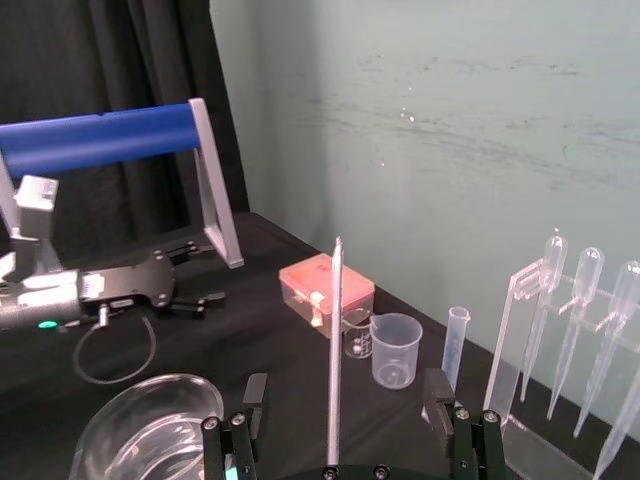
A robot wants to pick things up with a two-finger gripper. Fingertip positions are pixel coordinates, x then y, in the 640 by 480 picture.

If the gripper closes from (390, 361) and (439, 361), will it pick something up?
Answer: No

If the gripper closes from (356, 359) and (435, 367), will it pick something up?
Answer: Yes

